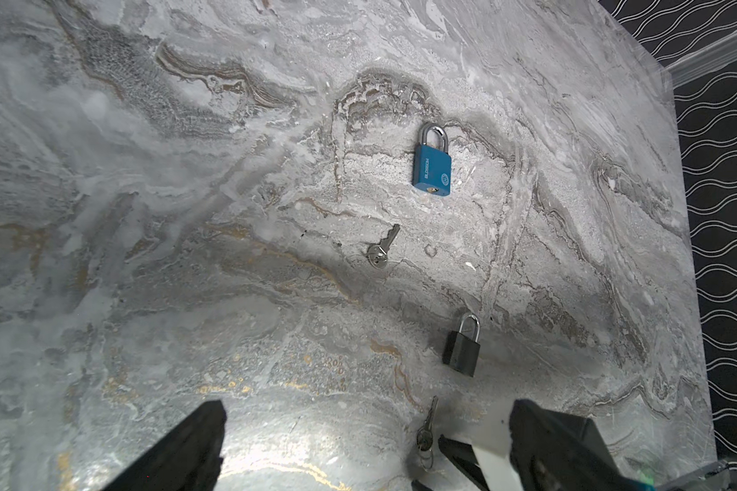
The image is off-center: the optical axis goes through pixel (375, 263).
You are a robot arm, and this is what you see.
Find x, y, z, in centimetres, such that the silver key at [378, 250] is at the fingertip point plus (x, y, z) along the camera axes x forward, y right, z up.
[15.0, 0.8, 5.0]

